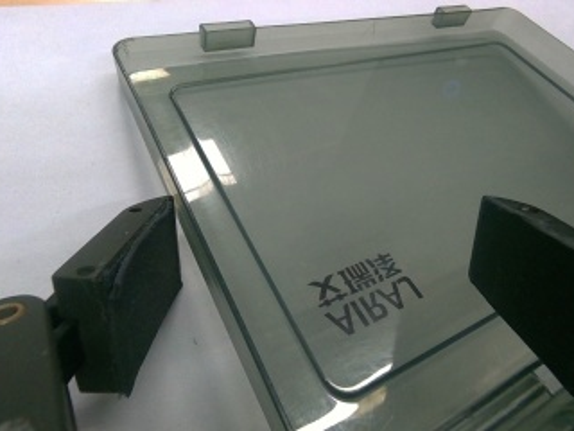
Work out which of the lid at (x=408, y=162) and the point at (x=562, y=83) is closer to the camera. The lid at (x=408, y=162).
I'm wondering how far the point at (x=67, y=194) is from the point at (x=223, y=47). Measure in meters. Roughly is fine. 0.08 meters.
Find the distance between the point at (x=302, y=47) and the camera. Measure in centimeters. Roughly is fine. 17 centimeters.
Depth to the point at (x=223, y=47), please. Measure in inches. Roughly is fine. 6 inches.
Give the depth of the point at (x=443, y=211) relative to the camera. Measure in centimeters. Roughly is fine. 13 centimeters.
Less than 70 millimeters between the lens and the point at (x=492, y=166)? No.
